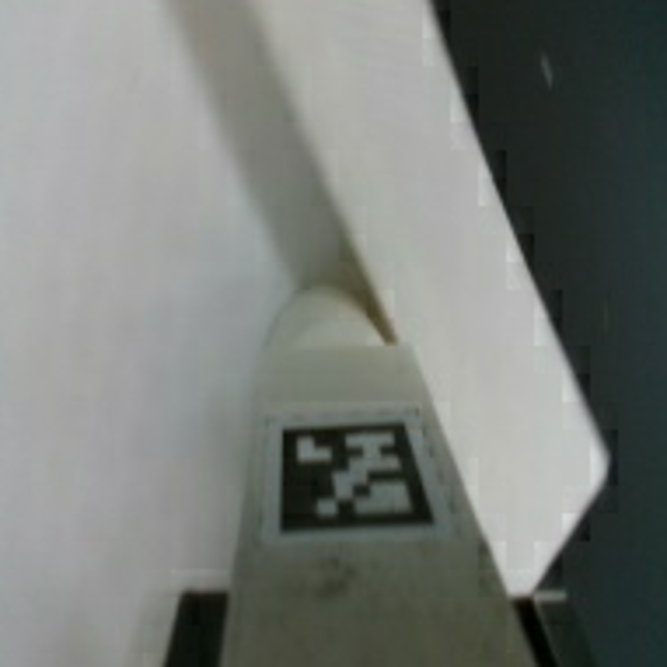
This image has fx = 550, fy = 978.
> Can you tell how far pixel (323, 333) is from the camera? Reply in plain English.
Roughly 5 inches.
> how far away is pixel (508, 354) from the camera in this shot
Reply in plain English.
Roughly 5 inches from the viewpoint.
> Say the depth of pixel (75, 343). Reply in plain English.
Approximately 5 inches.
> Determine the distance from pixel (323, 333) to pixel (623, 637). Reply in plain English.
Roughly 4 inches.
> Tell me if pixel (50, 445) is beyond 10 inches from the camera. (Y/N)
N
> what depth is pixel (113, 134) at
Reply in plain English.
Roughly 5 inches from the viewpoint.
> Estimate how far from the lens pixel (623, 637) is. Reply in plain English.
Its depth is about 7 inches.
